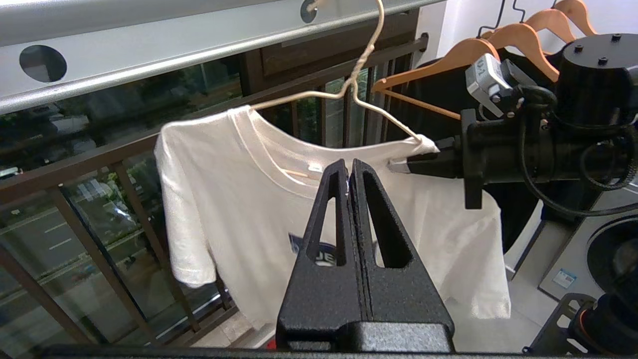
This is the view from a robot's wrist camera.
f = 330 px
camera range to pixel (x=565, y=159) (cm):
30.4
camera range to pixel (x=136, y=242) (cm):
92.5
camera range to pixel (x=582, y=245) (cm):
135.7
